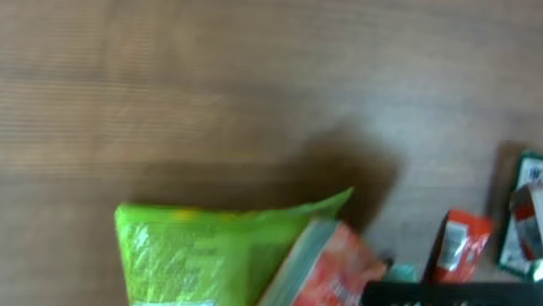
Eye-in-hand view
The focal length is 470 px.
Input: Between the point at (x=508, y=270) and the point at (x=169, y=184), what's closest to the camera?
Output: The point at (x=169, y=184)
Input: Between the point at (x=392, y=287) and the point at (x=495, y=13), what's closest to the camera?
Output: The point at (x=392, y=287)
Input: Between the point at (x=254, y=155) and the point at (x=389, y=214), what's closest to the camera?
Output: The point at (x=254, y=155)
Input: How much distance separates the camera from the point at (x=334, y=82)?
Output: 12.1 inches
